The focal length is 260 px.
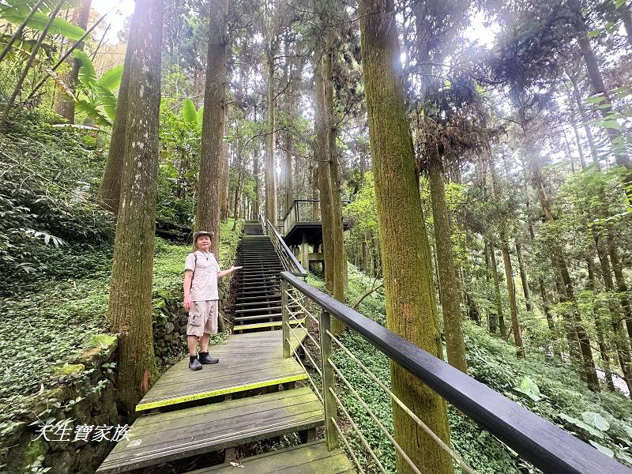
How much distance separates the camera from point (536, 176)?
10.6m

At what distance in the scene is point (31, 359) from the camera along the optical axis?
224cm

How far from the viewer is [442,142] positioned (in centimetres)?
352

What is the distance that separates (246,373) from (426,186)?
23.9 feet

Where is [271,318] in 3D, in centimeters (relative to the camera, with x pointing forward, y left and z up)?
(666, 113, -207)

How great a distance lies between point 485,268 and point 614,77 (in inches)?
352

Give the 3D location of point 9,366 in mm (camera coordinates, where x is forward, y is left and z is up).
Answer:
(2141, 2495, -1050)

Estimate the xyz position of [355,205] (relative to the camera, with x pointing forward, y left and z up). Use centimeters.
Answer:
(862, -128, 102)

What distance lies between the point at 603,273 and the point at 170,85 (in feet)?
61.0

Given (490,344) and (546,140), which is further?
(490,344)

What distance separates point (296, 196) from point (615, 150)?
66.0ft

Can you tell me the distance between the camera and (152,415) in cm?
240

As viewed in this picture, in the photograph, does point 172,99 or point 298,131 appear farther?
point 172,99

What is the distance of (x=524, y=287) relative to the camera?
15.9m

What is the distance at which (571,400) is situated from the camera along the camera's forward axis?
20.6 feet

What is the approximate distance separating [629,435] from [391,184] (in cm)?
738

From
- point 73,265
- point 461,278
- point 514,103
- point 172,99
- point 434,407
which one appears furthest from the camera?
point 461,278

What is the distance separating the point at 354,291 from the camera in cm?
1073

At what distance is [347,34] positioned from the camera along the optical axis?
457 cm

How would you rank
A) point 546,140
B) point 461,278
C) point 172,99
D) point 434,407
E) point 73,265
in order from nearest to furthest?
1. point 434,407
2. point 73,265
3. point 546,140
4. point 172,99
5. point 461,278

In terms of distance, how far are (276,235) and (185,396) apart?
7994 mm

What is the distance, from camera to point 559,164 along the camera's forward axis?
3986 millimetres

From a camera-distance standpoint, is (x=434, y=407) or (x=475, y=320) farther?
(x=475, y=320)
